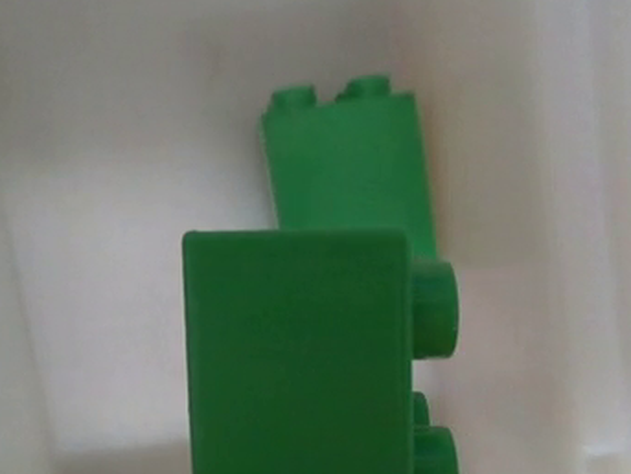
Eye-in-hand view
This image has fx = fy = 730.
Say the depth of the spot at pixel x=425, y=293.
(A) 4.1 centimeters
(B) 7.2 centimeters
B
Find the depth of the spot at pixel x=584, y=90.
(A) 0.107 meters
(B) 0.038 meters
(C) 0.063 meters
A
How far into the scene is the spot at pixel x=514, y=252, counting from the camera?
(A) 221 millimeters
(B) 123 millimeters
B
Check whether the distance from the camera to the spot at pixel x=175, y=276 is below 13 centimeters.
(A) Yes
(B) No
B
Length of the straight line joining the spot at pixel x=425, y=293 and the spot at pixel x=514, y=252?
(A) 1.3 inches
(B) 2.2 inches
B
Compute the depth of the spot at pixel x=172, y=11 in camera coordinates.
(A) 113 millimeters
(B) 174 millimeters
B
